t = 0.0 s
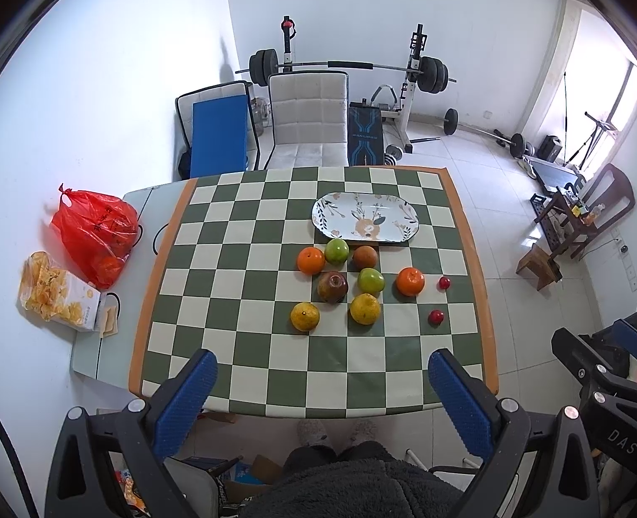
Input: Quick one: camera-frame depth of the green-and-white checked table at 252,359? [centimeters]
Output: 50
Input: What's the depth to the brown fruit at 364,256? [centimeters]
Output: 56
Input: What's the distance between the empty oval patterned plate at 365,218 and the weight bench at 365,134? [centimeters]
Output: 146
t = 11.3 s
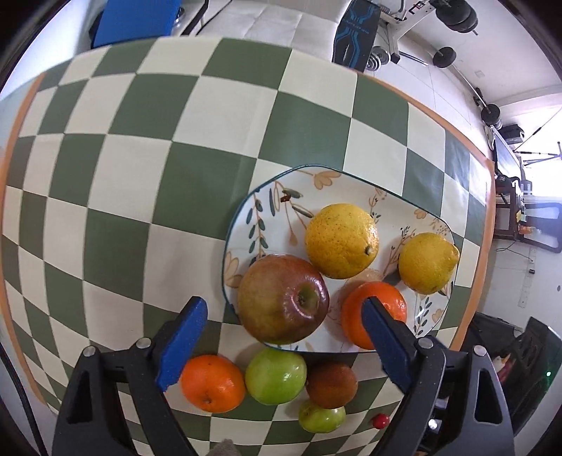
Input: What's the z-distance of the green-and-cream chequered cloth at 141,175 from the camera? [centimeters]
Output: 16
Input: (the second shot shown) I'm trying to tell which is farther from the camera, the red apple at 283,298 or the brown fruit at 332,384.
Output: brown fruit
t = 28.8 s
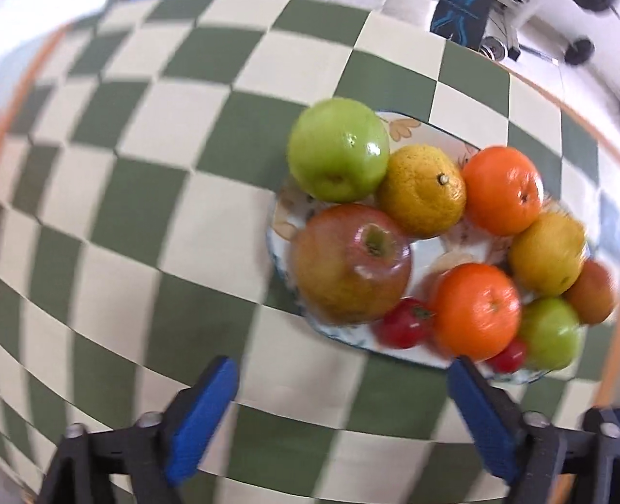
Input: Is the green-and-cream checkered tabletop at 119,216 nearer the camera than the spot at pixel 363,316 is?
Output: No
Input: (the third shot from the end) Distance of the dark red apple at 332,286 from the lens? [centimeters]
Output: 53
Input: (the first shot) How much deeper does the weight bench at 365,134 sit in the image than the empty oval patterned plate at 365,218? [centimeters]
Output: 115
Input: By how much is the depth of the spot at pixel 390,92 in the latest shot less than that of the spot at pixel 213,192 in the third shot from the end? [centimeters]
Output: 53
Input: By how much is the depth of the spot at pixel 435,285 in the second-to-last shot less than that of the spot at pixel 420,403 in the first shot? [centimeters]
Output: 28
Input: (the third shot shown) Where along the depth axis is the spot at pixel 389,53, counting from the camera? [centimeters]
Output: 23
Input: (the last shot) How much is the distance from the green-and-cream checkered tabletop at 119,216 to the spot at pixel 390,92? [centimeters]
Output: 25
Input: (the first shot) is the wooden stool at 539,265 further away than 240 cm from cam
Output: No
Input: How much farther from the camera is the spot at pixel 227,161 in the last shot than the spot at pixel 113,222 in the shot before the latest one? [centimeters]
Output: 6
